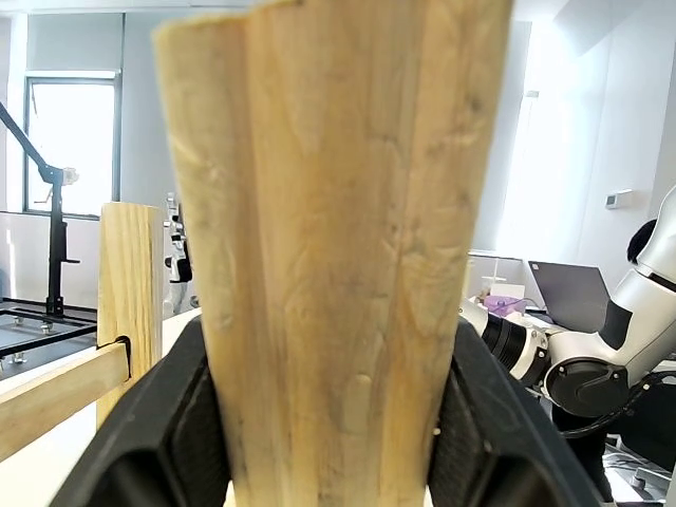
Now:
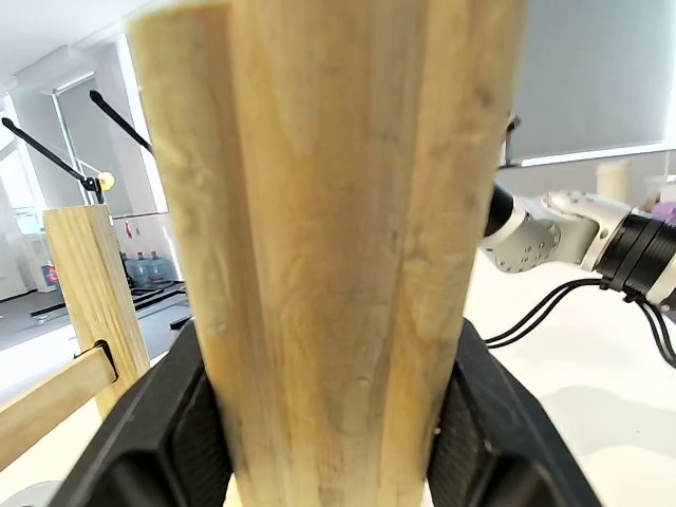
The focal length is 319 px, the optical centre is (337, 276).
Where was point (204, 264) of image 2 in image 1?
moved
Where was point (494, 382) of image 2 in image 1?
on the gripper
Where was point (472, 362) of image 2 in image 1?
on the gripper
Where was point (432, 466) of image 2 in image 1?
on the gripper
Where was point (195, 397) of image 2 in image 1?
on the gripper
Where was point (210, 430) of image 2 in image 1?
on the gripper
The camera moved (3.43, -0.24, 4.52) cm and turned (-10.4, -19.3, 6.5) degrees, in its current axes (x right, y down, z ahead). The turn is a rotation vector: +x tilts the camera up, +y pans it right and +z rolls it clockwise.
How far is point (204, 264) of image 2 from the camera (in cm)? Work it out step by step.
Same point in image 1: it moved, so can't triangulate
Estimated depth ≈ 5.4 cm
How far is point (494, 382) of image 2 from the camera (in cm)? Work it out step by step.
Same point in image 1: it moves with the camera, so can't triangulate
Estimated depth ≈ 5.8 cm
